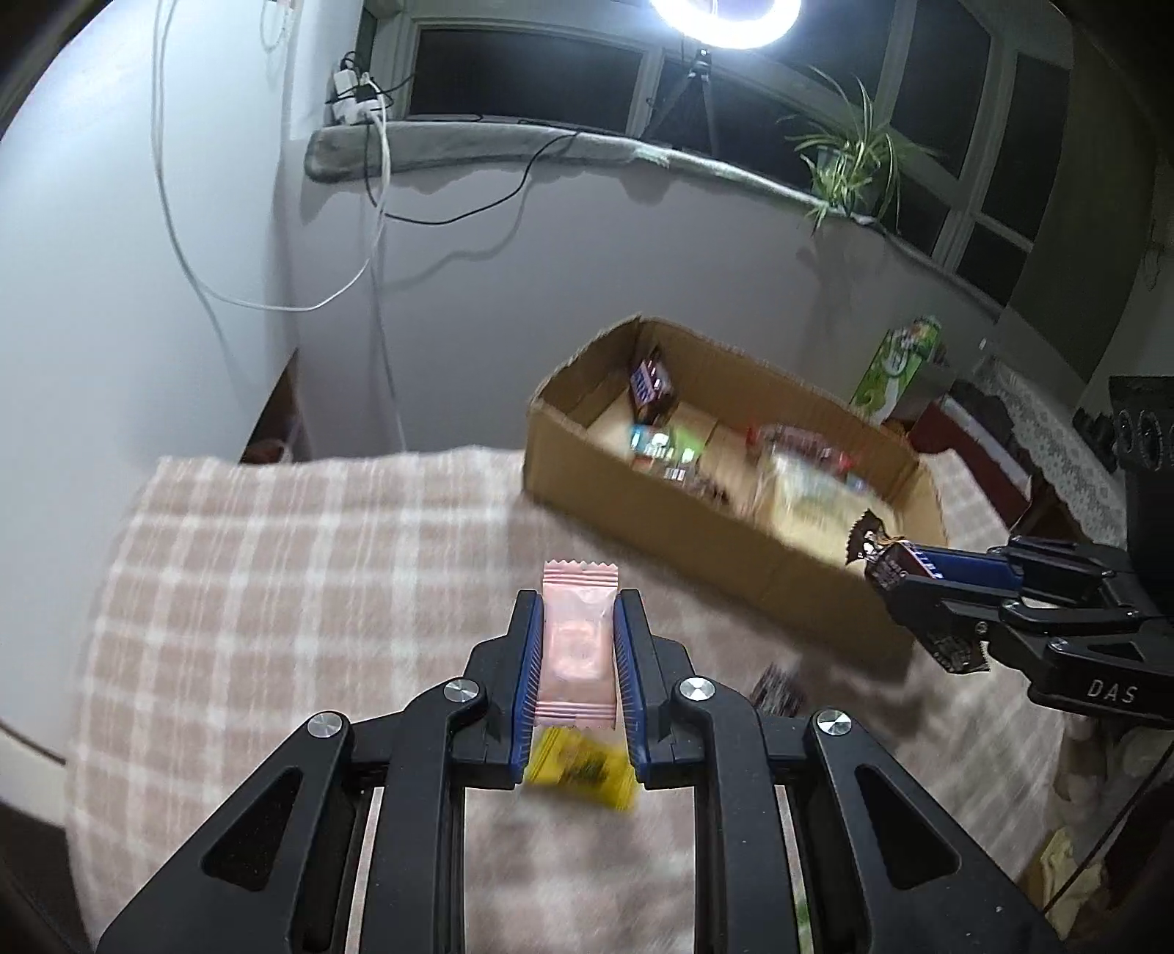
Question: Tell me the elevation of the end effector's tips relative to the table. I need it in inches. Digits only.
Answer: 3

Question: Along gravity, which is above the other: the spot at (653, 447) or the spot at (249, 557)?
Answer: spot at (653, 447)

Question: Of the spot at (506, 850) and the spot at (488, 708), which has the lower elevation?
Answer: spot at (506, 850)

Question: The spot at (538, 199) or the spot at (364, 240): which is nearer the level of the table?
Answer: spot at (364, 240)

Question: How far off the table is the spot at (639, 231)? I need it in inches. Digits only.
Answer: 2

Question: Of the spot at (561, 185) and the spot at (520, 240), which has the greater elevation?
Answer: spot at (561, 185)

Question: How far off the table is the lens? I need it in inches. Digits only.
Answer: 8

